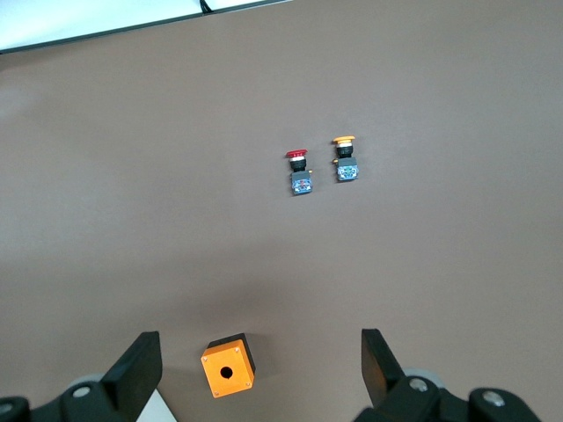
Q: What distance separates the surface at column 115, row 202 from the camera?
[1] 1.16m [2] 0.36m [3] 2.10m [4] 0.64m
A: [4]
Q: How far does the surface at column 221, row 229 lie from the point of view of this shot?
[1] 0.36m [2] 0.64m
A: [2]
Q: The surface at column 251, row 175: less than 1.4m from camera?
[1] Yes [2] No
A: [1]
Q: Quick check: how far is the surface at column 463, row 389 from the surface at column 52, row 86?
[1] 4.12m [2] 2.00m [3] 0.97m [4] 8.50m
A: [3]
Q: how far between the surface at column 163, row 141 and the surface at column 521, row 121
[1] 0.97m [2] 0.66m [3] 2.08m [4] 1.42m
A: [2]
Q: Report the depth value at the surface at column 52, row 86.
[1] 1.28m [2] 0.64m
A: [2]
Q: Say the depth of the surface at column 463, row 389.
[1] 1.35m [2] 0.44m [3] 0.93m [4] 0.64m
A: [4]
